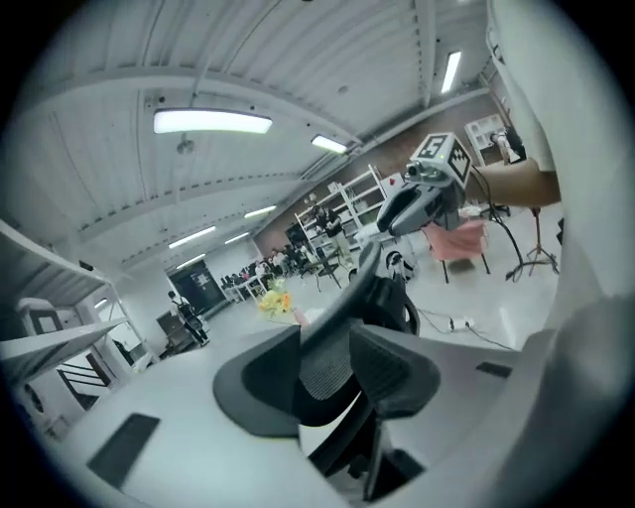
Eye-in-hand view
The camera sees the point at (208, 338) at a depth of 3.49 m.
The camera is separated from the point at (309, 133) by 2.43 m.
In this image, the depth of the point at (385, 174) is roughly 3.74 m.
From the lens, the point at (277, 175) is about 3.57 m away.
